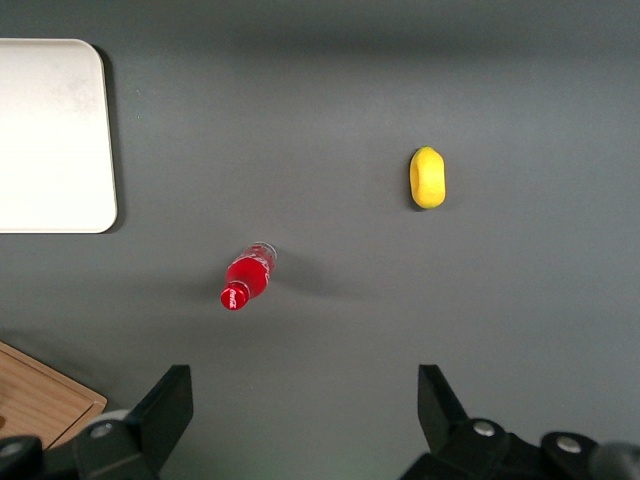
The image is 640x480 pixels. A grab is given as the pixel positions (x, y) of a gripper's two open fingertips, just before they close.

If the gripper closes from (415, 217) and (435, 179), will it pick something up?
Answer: No

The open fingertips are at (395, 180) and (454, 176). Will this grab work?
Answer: Yes

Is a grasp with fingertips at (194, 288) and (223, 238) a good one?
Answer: No

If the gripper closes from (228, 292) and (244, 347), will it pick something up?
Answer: No

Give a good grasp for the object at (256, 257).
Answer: [[221, 273], [255, 306]]

